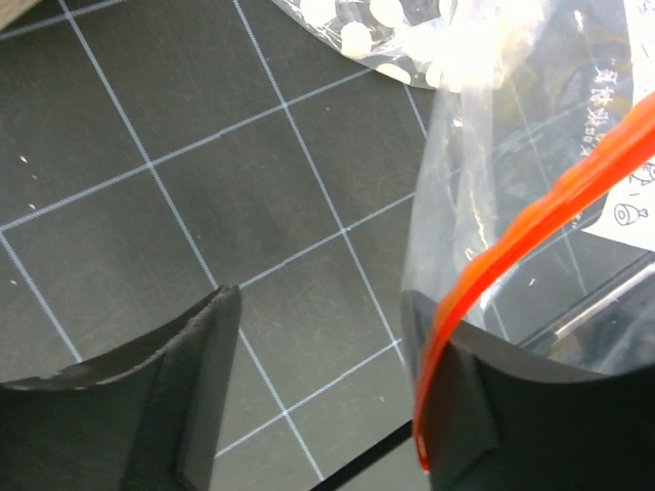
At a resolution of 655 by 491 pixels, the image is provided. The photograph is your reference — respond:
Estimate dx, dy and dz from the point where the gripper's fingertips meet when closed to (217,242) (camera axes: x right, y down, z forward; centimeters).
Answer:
(-8.0, -2.2, 15.1)

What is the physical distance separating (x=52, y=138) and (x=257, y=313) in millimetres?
185

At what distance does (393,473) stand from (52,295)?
0.309 meters

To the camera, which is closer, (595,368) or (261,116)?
(261,116)

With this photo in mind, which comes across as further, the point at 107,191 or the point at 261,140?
the point at 261,140

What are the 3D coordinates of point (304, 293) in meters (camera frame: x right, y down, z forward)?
(-0.019, 0.036, 0.322)

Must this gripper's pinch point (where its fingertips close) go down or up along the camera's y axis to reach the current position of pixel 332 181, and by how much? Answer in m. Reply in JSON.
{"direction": "up", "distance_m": 0.071}

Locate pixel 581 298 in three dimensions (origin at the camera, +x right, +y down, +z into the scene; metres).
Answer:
(0.260, 0.052, 0.408)

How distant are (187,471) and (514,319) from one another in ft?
1.181

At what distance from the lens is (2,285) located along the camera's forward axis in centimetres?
26.1

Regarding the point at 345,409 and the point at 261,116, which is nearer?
the point at 261,116

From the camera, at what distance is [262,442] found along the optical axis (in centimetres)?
31.9

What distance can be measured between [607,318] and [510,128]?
221 millimetres

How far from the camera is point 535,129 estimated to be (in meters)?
0.375

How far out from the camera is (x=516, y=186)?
1.220 ft

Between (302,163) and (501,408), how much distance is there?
27.0 cm

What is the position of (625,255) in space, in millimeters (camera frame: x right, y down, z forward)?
(315, 8, 421)

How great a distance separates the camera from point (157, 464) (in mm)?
77

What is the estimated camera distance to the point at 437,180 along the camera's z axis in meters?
0.351

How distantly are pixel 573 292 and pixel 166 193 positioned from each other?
39.3 centimetres

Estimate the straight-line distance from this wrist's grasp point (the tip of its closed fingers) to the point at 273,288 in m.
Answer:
0.170

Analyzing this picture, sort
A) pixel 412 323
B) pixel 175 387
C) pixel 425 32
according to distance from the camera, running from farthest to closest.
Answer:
1. pixel 425 32
2. pixel 412 323
3. pixel 175 387

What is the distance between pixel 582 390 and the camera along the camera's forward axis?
46 millimetres

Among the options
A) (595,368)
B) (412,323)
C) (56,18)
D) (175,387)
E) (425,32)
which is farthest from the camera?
(595,368)

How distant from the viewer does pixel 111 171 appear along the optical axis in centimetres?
27.7

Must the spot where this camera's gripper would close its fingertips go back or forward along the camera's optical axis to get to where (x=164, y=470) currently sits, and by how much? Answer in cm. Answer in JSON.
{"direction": "back", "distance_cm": 6.9}

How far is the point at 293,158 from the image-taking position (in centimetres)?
31.3
